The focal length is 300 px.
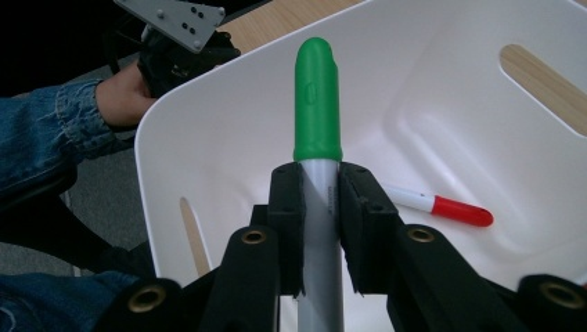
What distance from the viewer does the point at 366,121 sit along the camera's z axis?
29.5 centimetres

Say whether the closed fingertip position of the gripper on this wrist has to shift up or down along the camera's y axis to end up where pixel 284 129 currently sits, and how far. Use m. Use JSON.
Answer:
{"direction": "up", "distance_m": 0.040}

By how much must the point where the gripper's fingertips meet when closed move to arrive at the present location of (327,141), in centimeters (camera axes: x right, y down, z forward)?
(0.3, -1.7, -1.2)

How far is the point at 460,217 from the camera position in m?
0.248

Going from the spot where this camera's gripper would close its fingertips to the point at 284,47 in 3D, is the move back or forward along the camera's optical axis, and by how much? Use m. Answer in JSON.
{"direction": "forward", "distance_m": 0.081}

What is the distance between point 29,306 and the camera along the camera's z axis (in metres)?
0.254

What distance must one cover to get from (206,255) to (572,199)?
0.254 metres

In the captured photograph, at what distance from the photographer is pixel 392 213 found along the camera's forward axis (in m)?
0.074

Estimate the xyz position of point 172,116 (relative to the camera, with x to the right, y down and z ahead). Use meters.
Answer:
(-0.076, -0.032, 0.191)

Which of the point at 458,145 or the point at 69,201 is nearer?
the point at 458,145

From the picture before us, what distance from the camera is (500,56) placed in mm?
220

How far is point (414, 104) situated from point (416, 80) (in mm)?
28

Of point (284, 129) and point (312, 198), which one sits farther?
point (284, 129)

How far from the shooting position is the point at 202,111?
0.204 m

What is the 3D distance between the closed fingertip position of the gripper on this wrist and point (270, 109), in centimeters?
13.2

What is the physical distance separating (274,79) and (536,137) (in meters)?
0.195

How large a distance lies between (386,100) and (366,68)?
54 mm

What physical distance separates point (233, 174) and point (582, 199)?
0.846 feet

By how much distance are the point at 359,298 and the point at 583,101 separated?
27.8cm

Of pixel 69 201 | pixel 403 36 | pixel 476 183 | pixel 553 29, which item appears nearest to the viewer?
pixel 553 29

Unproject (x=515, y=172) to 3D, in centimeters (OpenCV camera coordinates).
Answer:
(18.2, 0.5, 24.3)

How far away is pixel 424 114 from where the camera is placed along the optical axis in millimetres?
294

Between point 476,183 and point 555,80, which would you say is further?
point 555,80

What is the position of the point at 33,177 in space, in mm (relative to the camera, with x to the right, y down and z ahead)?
(-285, 12, 328)

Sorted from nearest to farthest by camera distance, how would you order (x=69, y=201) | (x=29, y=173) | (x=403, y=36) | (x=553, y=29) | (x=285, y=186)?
(x=285, y=186), (x=553, y=29), (x=403, y=36), (x=29, y=173), (x=69, y=201)

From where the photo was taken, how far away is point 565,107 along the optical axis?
28.9 cm

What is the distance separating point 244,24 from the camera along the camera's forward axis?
421mm
